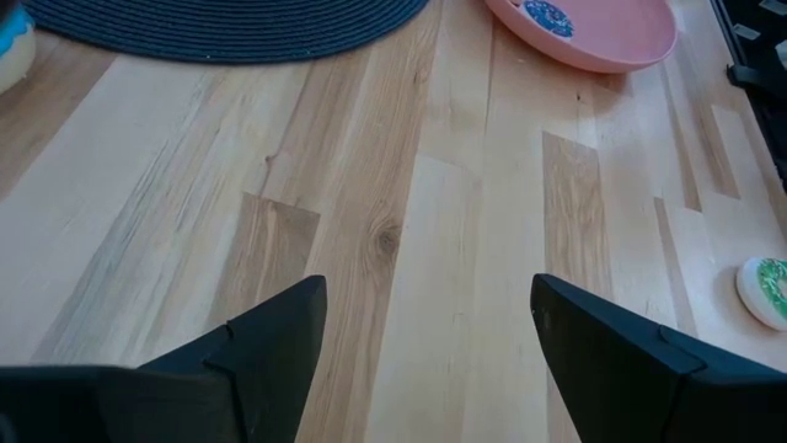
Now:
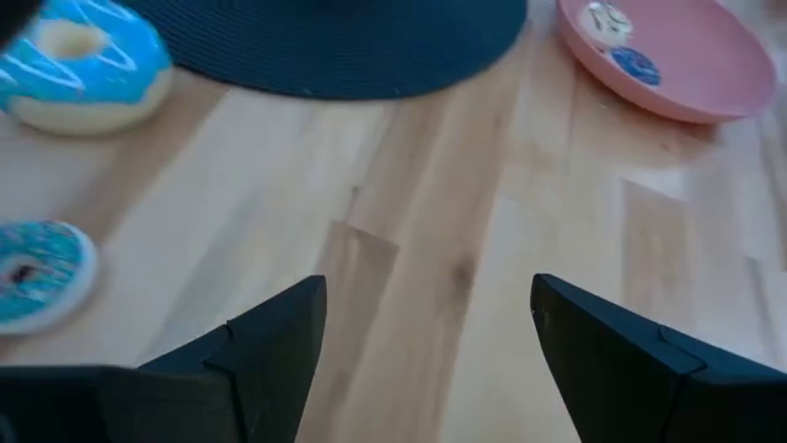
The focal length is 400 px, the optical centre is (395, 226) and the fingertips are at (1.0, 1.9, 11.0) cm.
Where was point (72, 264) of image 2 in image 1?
out of view
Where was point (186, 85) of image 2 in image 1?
[61, 53]
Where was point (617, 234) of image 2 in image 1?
[538, 186]
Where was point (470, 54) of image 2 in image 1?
[386, 11]
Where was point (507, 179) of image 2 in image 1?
[428, 138]
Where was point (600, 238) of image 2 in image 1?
[522, 192]
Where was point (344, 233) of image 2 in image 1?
[260, 205]
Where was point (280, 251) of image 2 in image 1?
[190, 229]
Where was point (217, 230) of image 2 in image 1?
[114, 212]
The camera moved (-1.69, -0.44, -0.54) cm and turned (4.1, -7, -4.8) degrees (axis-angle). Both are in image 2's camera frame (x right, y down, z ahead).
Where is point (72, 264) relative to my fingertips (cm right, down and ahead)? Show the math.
Same point in image 1: out of view, so can't triangulate
Estimated depth ≈ 17.2 cm
Right of the camera ≈ -14.1 cm
Down from the camera ≈ 1.6 cm
Offset = (right, down, depth) - fingertips = (-14.1, 1.6, 17.2) - (1.0, 1.9, 11.0) = (-15.1, -0.3, 6.2) cm
Between the fingers? no
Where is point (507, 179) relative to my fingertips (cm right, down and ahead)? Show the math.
Same point in image 1: (428, 138)
Lens distortion: small
Corrected for the turn = (428, 138) rotated by (-4.1, 7, 4.8) degrees = (483, 171)
Disparity in x = 483 - 507 = -24 px
Pixels from centre = 483 - 395 = 88 px
Depth = (focal length × move right - pixels from centre × move ahead) / disparity = (400 × (-1.69) - 88 × (-0.54)) / (-24) = (-676 - (-47.52)) / (-24) = -628.48 / (-24) = 26.2 cm
Right of the camera = (x - centre x) × depth / focal length = (507 - 395) × 26.2 / 400 = 7.3 cm
Down from the camera = (y - centre y) × depth / focal length = (179 - 226) × 26.2 / 400 = -3.1 cm
Offset = (right, down, depth) - fingertips = (7.3, -3.1, 26.2) - (1.0, 1.9, 11.0) = (6.3, -5.0, 15.2) cm
Between the fingers? no
